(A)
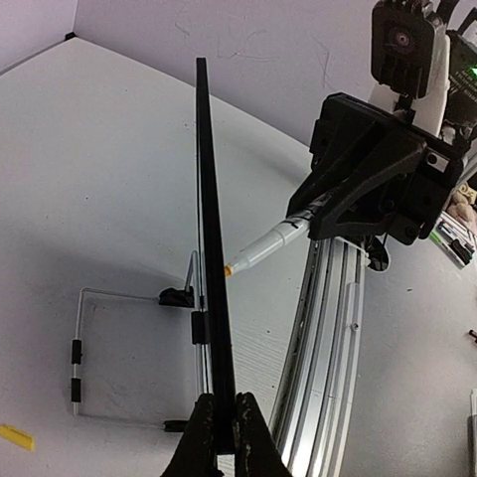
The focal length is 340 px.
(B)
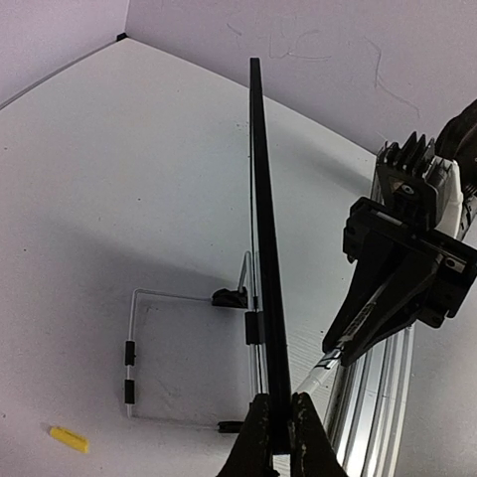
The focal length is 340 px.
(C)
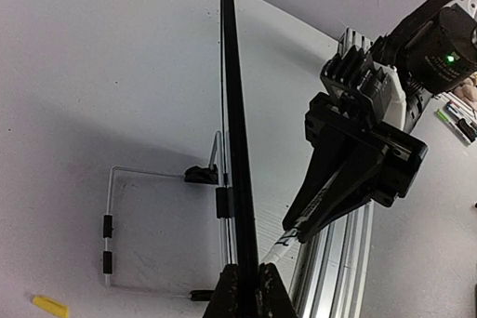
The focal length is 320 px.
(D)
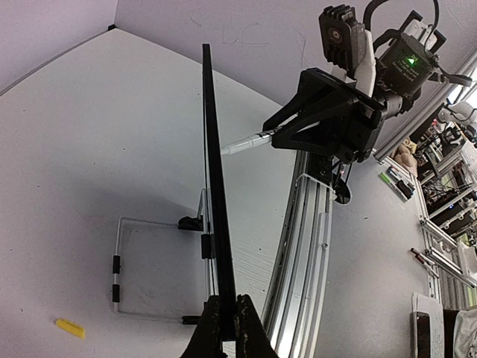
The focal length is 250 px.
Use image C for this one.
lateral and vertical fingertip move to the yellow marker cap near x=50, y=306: Left 21.9 cm, down 20.7 cm
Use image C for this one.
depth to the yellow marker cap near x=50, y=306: 24.7 cm
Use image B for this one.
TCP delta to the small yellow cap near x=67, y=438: Left 22.0 cm, down 20.7 cm, forward 7.1 cm
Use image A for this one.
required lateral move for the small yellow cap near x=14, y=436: Left
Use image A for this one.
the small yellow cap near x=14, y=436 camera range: 25.3 cm
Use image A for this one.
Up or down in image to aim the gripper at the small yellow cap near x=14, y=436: Down
